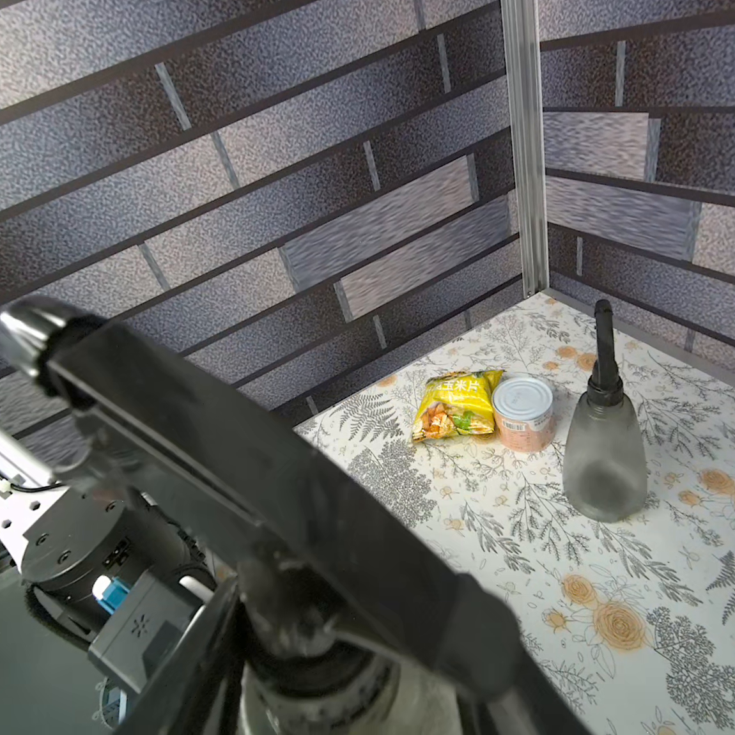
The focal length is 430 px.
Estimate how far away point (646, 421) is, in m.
0.553
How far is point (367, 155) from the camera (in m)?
0.658
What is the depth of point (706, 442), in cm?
50.8
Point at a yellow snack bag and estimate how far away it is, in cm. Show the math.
Pixel: (455, 411)
Edges: (454, 372), (460, 433)
Size in the image = sqrt((460 - 454)^2 + (433 - 372)^2) = 61 px
Real size ≈ 9.0 cm
Distance = focal length * real size / size in the image = 430 * 9.0 / 61 = 63.4 cm
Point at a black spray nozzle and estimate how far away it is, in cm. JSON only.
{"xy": [604, 390], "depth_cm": 41.1}
